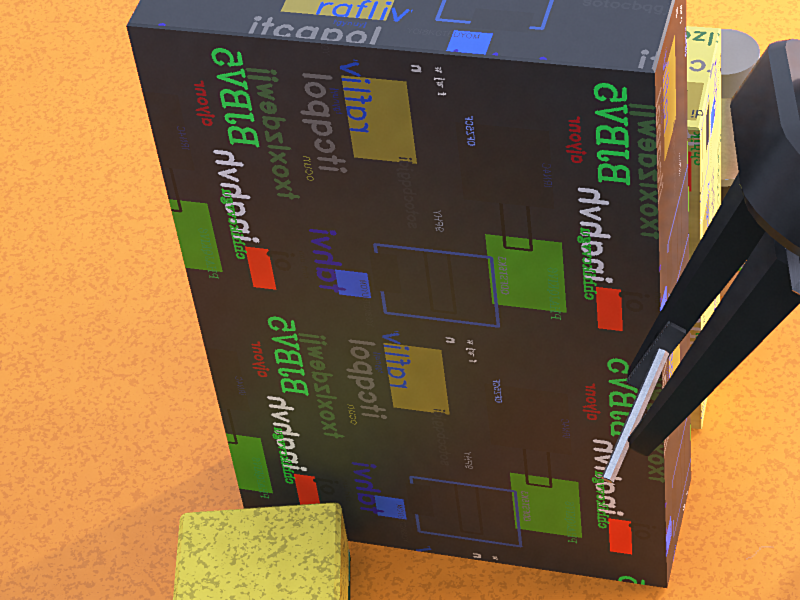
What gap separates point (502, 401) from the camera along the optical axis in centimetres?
81.7

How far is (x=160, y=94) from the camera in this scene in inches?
29.39

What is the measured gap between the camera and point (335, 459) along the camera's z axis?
0.87m

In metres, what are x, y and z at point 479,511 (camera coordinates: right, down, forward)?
(0.032, 0.084, 0.870)

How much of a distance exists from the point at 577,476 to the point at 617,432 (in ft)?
0.11

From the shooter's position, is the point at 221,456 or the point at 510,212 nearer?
the point at 510,212

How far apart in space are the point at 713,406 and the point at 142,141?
13.14 inches

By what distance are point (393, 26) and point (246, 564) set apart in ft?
0.82

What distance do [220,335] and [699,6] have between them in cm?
40.7

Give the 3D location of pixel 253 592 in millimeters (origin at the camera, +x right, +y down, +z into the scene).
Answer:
(-57, 114, 851)

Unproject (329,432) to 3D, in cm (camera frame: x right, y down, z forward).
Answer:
(-2.8, 5.2, 85.8)

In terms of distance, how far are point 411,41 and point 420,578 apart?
0.27 m

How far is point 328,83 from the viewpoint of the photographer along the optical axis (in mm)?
722

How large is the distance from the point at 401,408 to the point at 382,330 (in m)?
0.04

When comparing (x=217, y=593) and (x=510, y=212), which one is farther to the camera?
(x=217, y=593)

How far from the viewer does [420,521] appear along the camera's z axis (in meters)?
0.89

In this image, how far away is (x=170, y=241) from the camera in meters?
1.05

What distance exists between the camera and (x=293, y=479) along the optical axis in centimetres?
88.7

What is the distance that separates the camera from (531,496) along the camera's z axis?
854mm

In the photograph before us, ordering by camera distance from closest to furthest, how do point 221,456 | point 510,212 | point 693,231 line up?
point 510,212 < point 693,231 < point 221,456

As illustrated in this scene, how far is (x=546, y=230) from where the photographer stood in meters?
0.75

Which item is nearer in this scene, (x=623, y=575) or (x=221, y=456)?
(x=623, y=575)

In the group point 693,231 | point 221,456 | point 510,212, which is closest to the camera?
point 510,212
